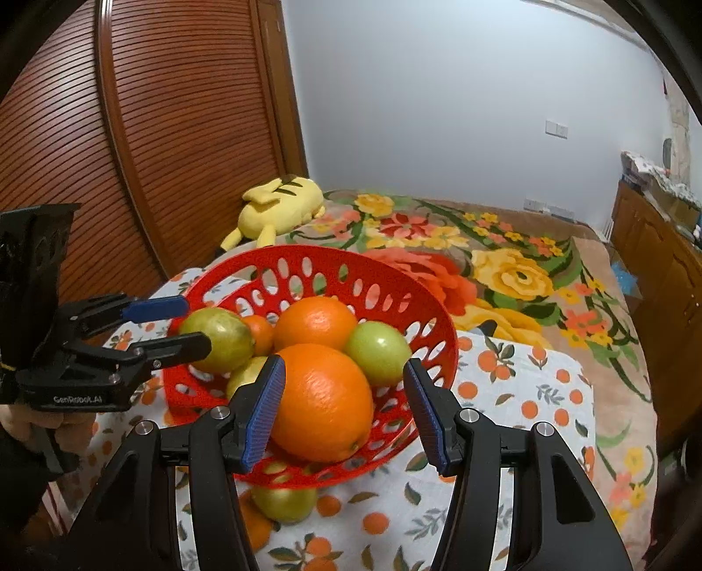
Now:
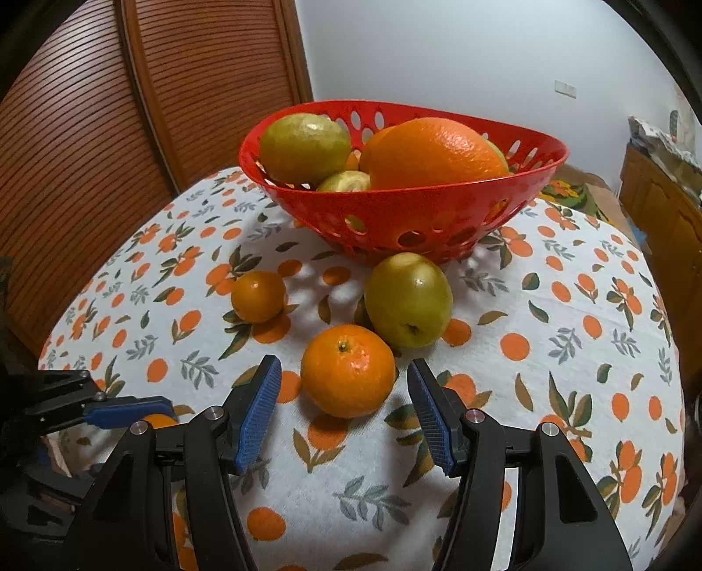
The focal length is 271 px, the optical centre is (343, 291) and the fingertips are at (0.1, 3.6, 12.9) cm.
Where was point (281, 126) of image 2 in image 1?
[195, 323]
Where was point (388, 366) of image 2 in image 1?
[260, 535]
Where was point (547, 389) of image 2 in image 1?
[392, 559]
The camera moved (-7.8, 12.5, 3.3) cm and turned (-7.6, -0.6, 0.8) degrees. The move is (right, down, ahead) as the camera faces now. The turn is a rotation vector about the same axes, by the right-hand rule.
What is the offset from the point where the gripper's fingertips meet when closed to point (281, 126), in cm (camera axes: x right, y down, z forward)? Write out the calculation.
Match in image 1: (195, 323)
Lens distortion: too large to triangulate
Depth by eye ≈ 16.2 cm
Right of the camera ≈ -4.3 cm
Down from the camera ≈ -11.6 cm
Offset = (right, down, depth) − fingertips = (-4.3, -11.6, 16.2) − (0.1, 3.6, 12.9) = (-4.4, -15.2, 3.3) cm
Between the fingers? no
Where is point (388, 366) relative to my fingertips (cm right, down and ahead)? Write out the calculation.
Match in image 1: (260, 535)
Lens distortion: too large to triangulate
Depth by eye ≈ 11.9 cm
Right of the camera ≈ 2.1 cm
Down from the camera ≈ 3.4 cm
Offset = (right, down, depth) − fingertips = (2.1, 3.4, 11.9) − (0.1, 3.6, 12.9) = (2.0, -0.2, -1.0) cm
Between the fingers? yes
